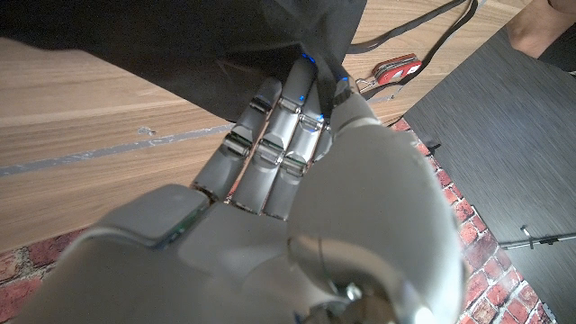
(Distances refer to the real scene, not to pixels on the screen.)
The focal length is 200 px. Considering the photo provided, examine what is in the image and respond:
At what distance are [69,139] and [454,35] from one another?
714 mm

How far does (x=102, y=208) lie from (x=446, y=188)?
1.137 m

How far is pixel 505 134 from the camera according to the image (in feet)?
4.559

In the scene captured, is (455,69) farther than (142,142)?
Yes

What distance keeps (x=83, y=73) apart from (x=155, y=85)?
0.060 meters

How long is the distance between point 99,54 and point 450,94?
6.807 feet

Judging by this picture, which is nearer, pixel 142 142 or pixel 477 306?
pixel 142 142

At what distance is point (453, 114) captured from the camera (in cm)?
161.7

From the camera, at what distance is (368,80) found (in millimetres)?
447

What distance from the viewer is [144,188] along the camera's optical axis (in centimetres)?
42.2

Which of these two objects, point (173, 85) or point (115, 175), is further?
point (115, 175)

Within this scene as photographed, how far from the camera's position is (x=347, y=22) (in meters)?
0.240

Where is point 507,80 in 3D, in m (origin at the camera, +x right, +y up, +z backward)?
(1.426, 0.541, -1.325)

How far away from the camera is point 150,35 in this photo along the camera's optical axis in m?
0.175

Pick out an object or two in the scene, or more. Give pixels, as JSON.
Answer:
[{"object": "cloth", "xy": [180, 45]}]

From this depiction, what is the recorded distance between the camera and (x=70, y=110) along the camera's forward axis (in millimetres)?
224

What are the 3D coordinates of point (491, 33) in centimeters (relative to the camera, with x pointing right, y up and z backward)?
(52.4, 32.7, -52.4)

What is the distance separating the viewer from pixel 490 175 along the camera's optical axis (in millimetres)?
1499
